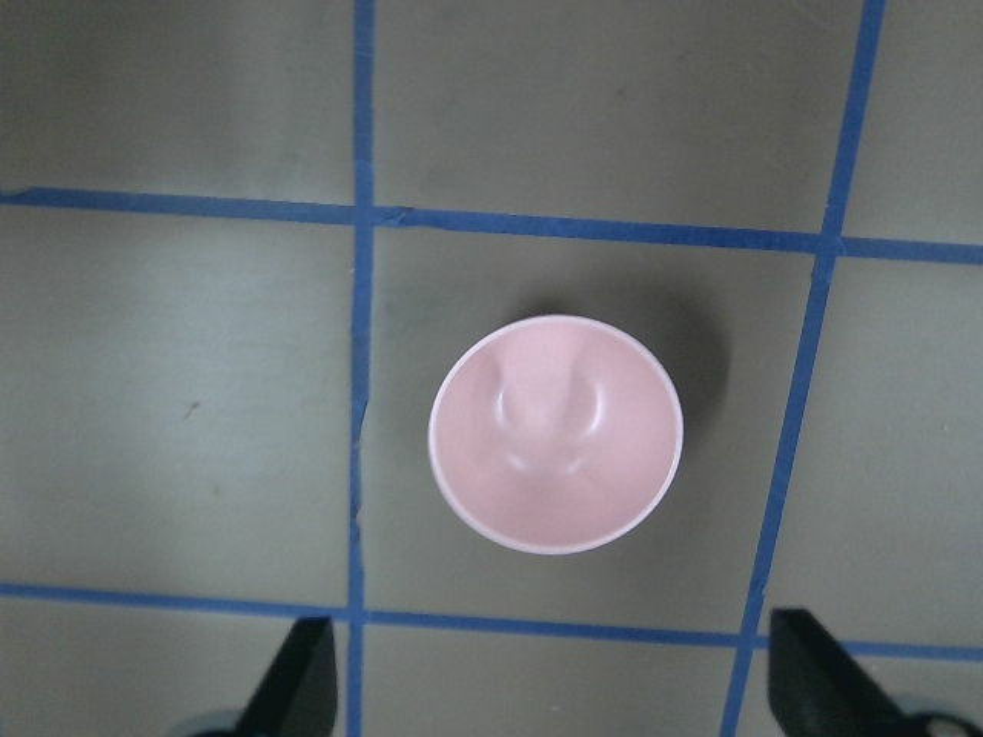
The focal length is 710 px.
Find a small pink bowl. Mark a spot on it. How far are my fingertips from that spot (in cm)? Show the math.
Where the fingertips would meet: pixel (547, 627), depth: about 16.0 cm
Small pink bowl: pixel (558, 415), depth: about 39.0 cm
Ahead = object depth - fingertip depth = 39.0 - 16.0 = 23.0 cm
Right of the fingertips: about 2.3 cm
Down from the fingertips: about -3.3 cm
Straight-line distance = sqrt(ahead^2 + right^2 + down^2) = sqrt(23.0^2 + 2.3^2 + (-3.3)^2) = 23.3 cm
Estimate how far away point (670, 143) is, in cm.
34.6
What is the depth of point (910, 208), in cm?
35.2
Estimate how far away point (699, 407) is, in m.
0.388
